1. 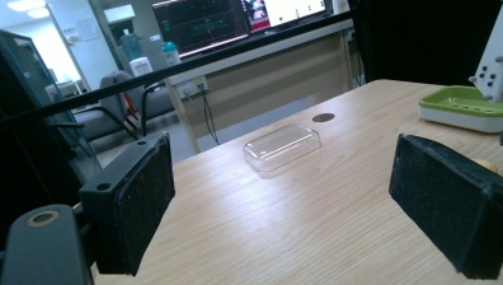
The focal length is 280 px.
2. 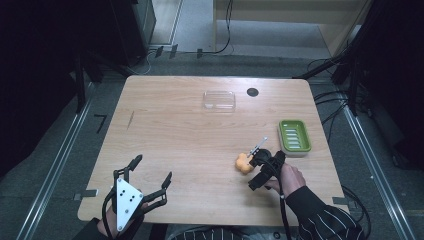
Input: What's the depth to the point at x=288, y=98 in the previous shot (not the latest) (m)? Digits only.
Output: 1.51
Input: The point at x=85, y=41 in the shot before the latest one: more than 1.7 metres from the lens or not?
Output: yes
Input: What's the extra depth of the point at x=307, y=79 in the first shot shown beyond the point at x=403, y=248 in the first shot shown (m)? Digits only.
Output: 1.23
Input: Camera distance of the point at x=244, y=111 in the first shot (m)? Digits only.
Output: 1.46
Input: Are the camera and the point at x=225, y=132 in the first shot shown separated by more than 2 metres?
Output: no
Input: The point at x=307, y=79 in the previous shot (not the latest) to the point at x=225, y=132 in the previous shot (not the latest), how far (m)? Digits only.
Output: 0.54
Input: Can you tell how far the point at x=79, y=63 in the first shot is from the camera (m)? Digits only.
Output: 3.81
